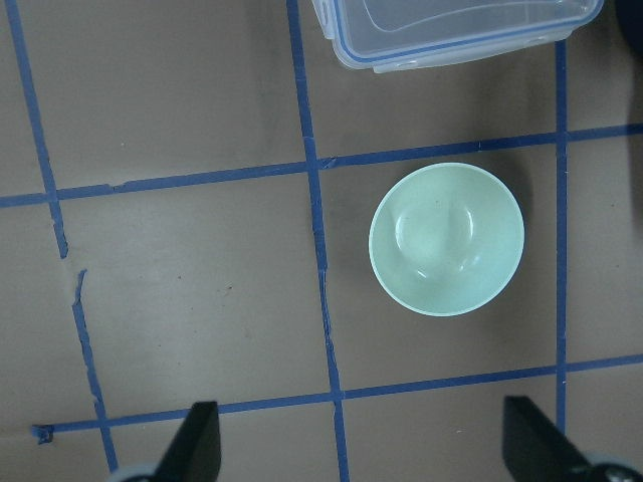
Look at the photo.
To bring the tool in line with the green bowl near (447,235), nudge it right.
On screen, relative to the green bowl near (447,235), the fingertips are lower.
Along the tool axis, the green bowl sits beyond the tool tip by 11.7 inches.
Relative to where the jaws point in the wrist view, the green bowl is 1.2 inches up.
